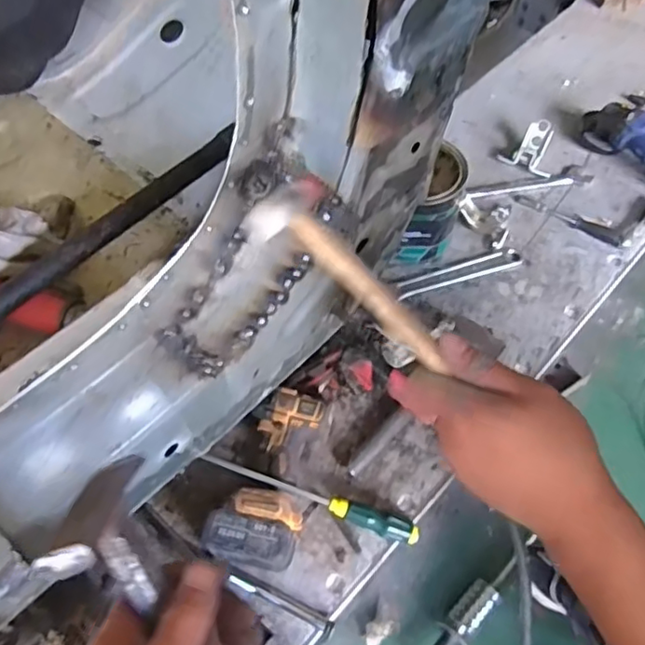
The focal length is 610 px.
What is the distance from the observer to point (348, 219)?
483 mm

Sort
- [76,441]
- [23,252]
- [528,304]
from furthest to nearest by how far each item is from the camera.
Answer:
[528,304] > [23,252] > [76,441]

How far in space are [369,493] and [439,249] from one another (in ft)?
1.543

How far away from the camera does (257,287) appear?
0.494 m

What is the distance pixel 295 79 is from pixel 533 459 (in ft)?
0.981

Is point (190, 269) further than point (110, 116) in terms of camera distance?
No

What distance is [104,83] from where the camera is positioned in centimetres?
80.1

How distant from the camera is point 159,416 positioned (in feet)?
1.555

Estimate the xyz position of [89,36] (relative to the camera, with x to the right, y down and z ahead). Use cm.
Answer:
(-31.9, -39.0, 83.7)

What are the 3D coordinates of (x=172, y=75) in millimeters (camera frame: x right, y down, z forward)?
(-190, -313, 778)

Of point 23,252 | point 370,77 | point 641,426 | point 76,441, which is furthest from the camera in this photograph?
point 641,426

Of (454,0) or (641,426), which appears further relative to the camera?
(641,426)

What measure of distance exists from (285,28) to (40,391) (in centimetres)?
30.2

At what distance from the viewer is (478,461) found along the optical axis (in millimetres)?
387

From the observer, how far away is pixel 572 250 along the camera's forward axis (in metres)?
1.126

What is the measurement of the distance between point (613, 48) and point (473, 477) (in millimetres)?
1456

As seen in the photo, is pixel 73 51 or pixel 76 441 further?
pixel 73 51

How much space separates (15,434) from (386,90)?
35.5cm

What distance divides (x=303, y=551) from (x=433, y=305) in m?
0.462

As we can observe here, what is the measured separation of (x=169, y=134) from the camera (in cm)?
74.9

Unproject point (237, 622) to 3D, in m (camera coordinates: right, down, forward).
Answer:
(-0.048, 0.169, 0.346)

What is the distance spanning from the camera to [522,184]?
47.84 inches

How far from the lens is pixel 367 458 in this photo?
2.938 ft
